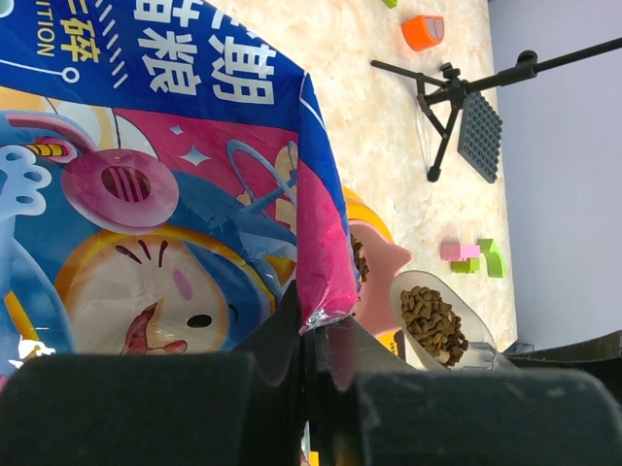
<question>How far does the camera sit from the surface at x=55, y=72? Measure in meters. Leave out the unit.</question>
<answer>0.158</answer>
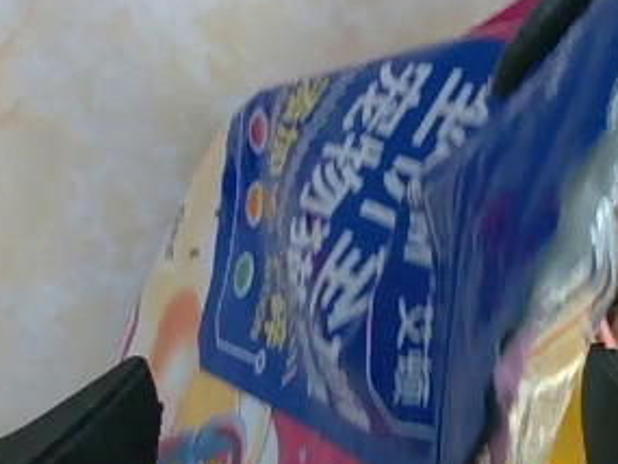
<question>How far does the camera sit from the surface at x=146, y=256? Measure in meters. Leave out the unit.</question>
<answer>0.428</answer>
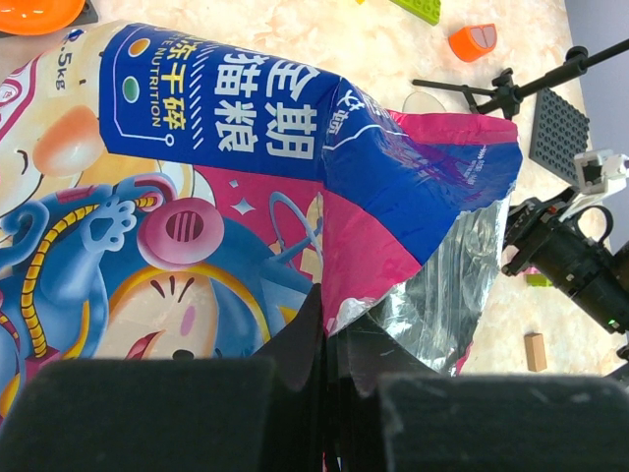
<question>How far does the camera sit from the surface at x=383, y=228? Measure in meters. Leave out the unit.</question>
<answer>0.104</answer>
